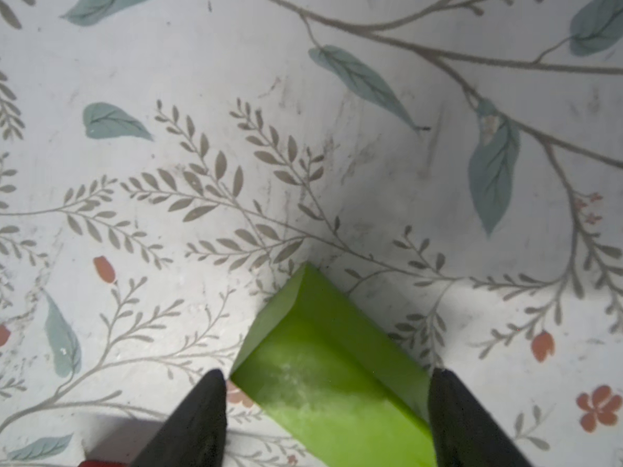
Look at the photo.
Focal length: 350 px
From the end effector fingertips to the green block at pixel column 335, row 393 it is 0.3 cm.
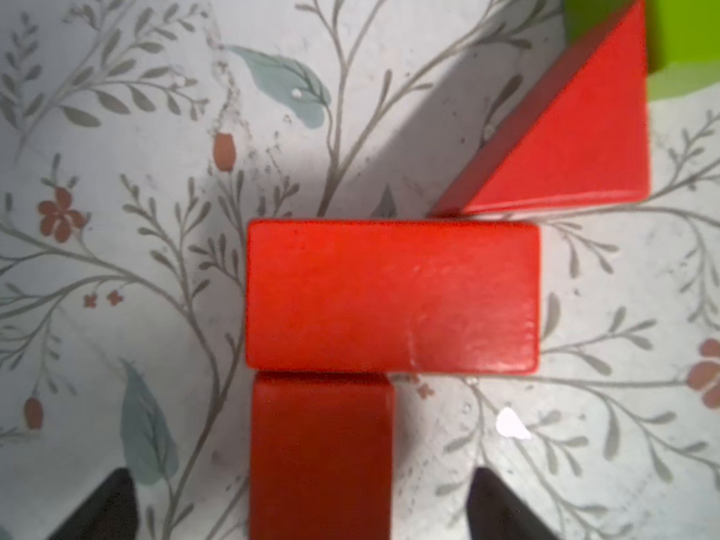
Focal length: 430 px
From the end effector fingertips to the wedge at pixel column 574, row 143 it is 8.9 cm.
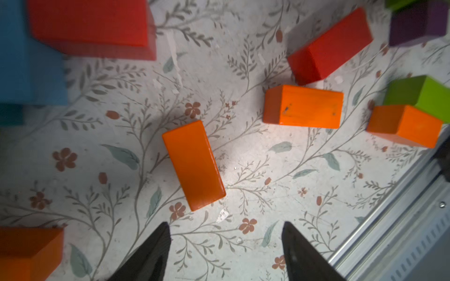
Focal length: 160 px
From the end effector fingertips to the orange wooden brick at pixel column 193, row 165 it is 4.4 cm.
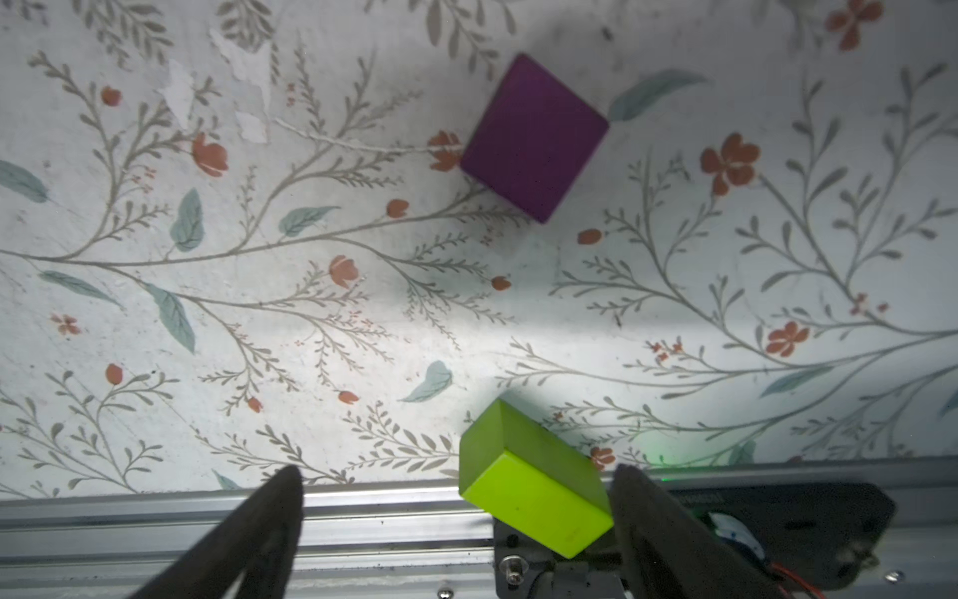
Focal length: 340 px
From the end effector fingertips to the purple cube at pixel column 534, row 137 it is 9.0 cm.
